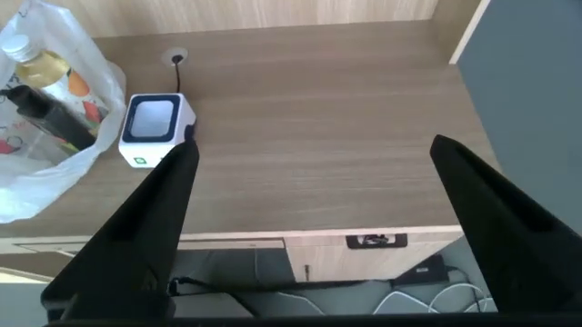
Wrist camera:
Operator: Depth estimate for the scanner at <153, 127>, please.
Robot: approx. 47.6 cm
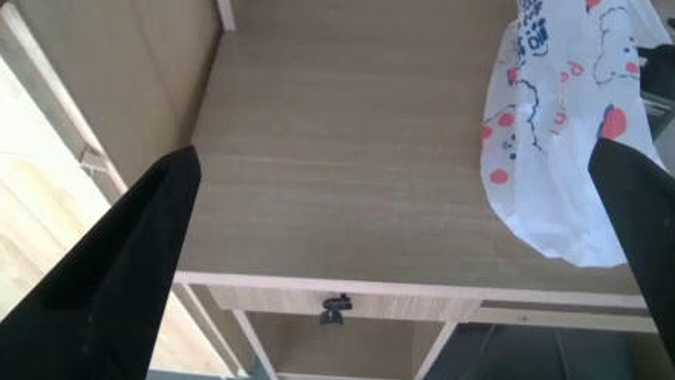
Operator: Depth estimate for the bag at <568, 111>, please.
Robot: approx. 43.8 cm
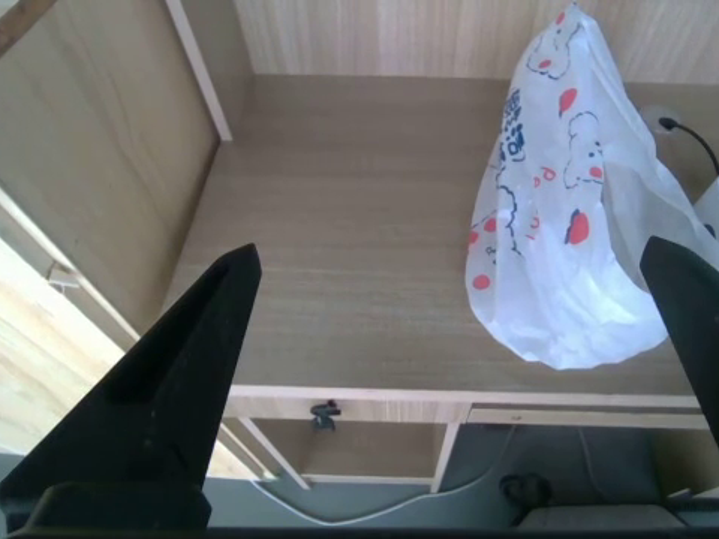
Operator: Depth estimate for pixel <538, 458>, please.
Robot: approx. 106.7 cm
